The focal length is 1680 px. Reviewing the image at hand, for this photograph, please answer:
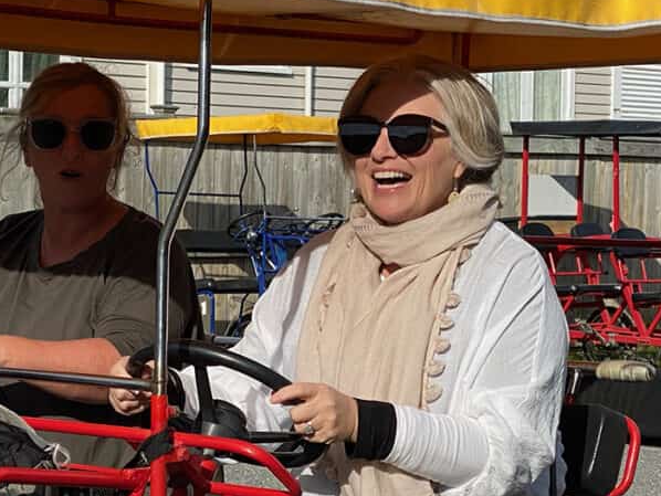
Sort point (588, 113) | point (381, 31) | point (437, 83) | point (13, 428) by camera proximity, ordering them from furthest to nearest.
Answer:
point (588, 113) → point (381, 31) → point (437, 83) → point (13, 428)

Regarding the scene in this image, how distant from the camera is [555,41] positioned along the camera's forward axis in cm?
460

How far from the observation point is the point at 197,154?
3094 mm

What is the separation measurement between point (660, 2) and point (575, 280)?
12822 mm

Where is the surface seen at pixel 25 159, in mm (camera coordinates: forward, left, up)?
(4130, 751, 218)

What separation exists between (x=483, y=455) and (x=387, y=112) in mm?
800

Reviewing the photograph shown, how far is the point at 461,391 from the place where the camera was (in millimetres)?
3292

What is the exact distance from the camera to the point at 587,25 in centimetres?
347

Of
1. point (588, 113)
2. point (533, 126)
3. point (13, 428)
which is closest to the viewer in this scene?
point (13, 428)

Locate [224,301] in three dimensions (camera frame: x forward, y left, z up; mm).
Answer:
(14998, 946, -475)

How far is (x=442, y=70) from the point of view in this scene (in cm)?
357

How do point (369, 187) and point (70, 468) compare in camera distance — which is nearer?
point (70, 468)

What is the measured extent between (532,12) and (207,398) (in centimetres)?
100

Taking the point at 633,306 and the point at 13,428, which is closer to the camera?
the point at 13,428

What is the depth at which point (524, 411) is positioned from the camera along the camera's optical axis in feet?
10.6

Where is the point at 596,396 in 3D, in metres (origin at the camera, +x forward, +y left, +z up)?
(4.83, -0.76, -0.43)

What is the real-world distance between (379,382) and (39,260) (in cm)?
109

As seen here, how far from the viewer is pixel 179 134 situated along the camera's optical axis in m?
13.8

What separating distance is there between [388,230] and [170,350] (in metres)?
0.57

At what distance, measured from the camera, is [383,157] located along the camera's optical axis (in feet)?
11.5

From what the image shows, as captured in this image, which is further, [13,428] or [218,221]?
[218,221]

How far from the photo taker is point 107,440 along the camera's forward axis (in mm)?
3656

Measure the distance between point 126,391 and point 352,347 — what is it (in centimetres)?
51
